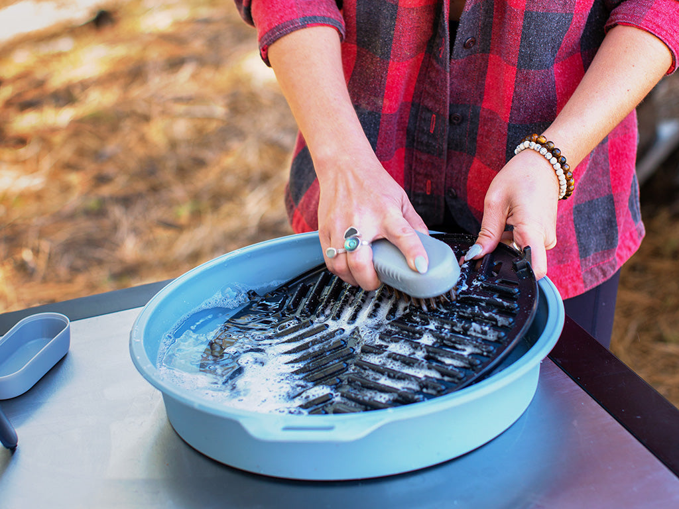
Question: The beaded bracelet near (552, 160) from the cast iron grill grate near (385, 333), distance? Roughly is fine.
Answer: around 25 centimetres

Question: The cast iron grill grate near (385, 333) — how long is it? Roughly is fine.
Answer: around 30 centimetres

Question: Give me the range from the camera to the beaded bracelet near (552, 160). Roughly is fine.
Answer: around 87 centimetres

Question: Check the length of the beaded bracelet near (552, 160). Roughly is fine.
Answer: around 7 centimetres

